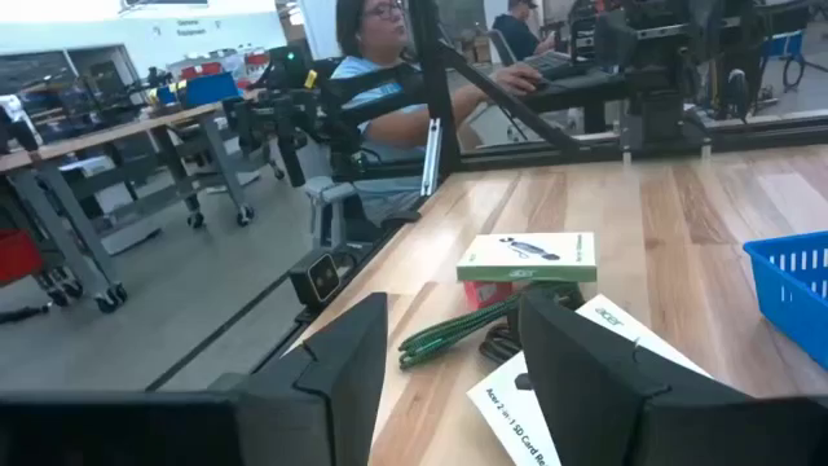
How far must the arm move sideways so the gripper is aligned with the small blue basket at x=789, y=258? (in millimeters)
Right 268 mm.

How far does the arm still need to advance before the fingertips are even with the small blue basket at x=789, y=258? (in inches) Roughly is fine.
Approx. 7 in.

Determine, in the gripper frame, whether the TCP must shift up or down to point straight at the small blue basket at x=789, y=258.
Down.

